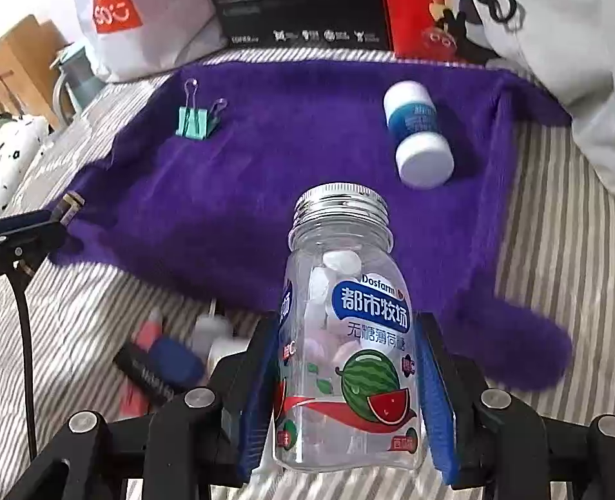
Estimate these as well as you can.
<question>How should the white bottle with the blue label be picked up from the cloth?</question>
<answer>Grasp it gently around its sides, since it is lying down and could roll.</answer>
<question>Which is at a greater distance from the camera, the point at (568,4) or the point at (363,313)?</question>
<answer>the point at (568,4)</answer>
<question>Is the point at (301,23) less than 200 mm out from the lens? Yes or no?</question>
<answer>no</answer>
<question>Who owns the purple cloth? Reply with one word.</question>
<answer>Unknown</answer>
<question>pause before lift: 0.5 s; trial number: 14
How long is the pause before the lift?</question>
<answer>The pause before the lift is 0.5 s.</answer>
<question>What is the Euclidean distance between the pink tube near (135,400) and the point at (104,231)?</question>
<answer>roughly 125 mm</answer>
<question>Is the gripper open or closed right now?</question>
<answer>Partly open, around a bottle</answer>
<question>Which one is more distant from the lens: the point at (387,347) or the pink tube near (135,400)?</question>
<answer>the pink tube near (135,400)</answer>
